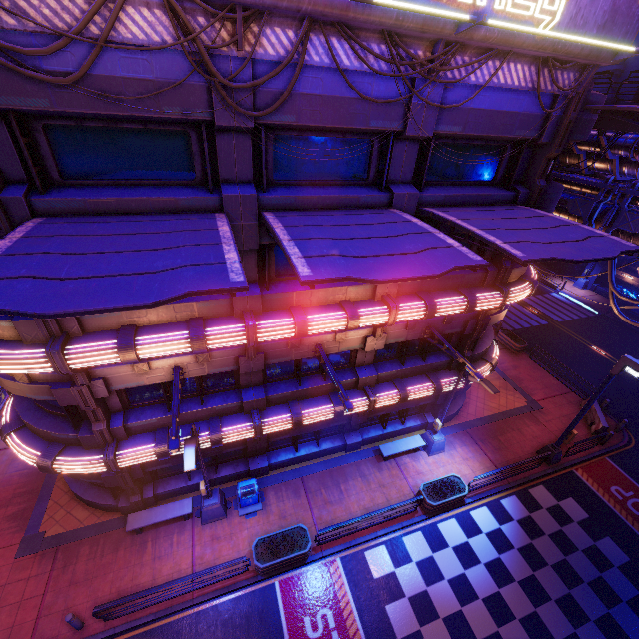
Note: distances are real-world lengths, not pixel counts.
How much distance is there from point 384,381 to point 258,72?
1219cm

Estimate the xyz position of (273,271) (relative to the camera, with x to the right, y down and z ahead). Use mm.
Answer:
(-1519, -1584, 10453)

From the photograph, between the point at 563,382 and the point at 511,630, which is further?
the point at 563,382

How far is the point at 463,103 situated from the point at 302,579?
16893mm

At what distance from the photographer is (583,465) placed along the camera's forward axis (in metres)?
17.5

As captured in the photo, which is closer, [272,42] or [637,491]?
[272,42]

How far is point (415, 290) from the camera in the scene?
12219 mm

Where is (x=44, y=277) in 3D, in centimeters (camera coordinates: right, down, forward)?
(-420, -65, 488)

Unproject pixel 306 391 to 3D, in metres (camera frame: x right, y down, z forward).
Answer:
(-0.57, 3.04, 13.42)

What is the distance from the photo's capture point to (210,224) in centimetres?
726

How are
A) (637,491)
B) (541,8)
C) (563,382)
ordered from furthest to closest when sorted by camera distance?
(563,382) → (637,491) → (541,8)

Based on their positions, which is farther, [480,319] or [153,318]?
[480,319]

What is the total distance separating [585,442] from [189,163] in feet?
79.1

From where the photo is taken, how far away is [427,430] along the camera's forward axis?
678 inches

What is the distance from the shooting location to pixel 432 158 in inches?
404

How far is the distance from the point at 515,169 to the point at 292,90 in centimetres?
807

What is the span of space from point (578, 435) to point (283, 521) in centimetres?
1769

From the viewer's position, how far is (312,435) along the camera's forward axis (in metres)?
16.5

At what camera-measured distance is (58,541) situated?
12.8m

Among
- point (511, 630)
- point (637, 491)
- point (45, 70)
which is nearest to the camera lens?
point (45, 70)

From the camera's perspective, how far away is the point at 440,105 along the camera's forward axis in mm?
8117

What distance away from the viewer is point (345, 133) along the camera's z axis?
8.85m

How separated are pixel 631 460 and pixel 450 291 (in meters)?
16.1
